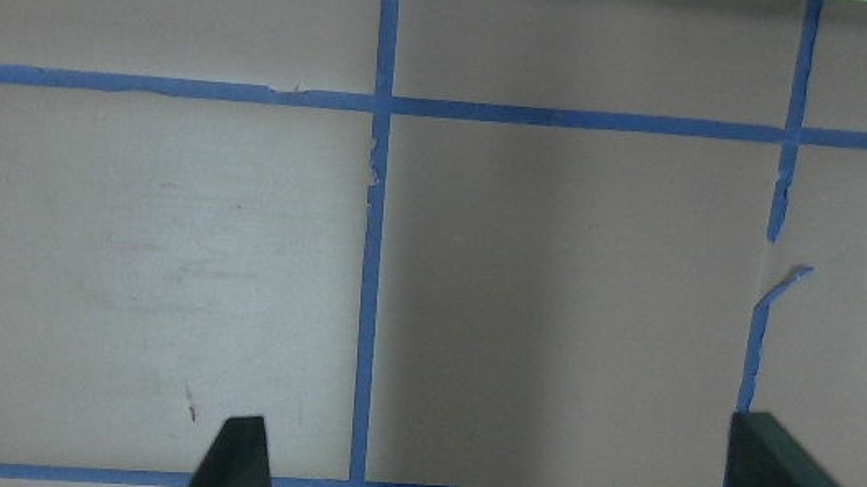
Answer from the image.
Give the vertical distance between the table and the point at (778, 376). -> about 0.0 inches
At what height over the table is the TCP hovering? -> about 11.6 inches
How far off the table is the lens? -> about 17.3 inches
